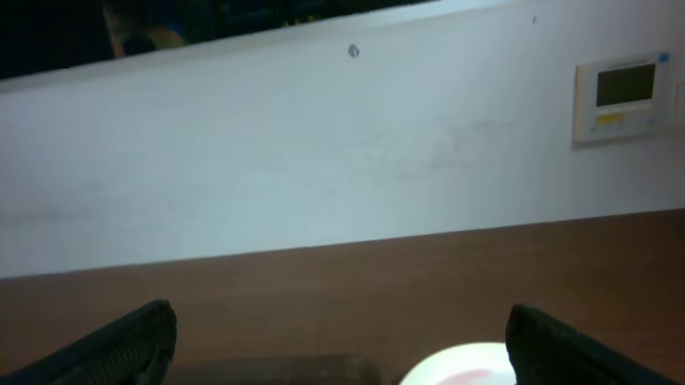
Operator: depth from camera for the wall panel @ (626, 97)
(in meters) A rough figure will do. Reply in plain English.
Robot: About 0.55m from the camera.
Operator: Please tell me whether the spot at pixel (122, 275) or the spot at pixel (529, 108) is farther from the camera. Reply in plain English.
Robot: Probably the spot at pixel (122, 275).
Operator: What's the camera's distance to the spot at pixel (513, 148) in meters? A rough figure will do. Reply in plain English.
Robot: Its depth is about 0.59m.
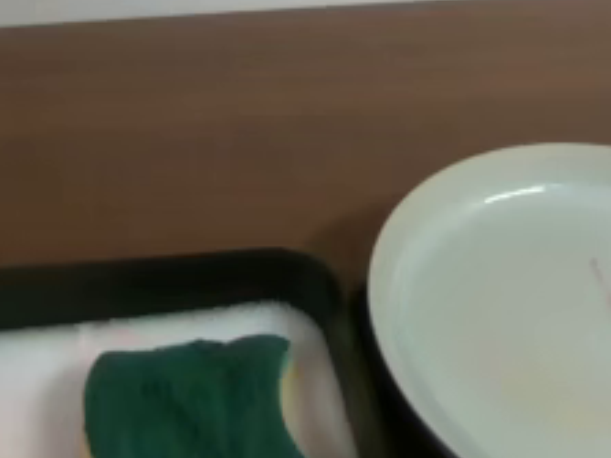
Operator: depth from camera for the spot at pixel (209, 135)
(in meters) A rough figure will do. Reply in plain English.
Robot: About 0.47m from the camera.
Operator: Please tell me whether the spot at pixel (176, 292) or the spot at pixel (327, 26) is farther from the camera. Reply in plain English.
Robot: Probably the spot at pixel (327, 26).
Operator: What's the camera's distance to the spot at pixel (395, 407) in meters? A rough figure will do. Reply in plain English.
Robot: Its depth is about 0.32m.
